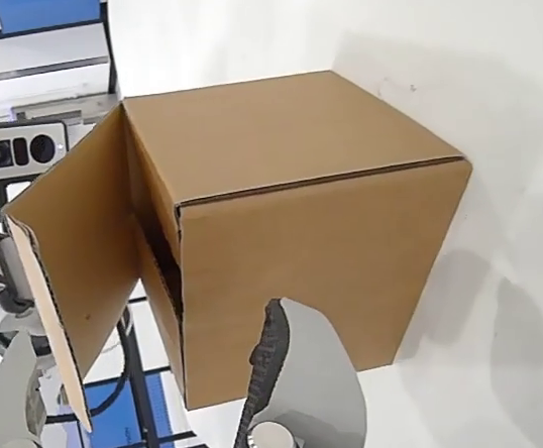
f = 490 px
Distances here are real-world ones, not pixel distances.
The spot at pixel (353, 291) is how far from the spot at pixel (401, 182)? 37 mm
distance camera the spot at pixel (401, 182) 142 mm
Depth to the spot at pixel (353, 291), please. 159 mm
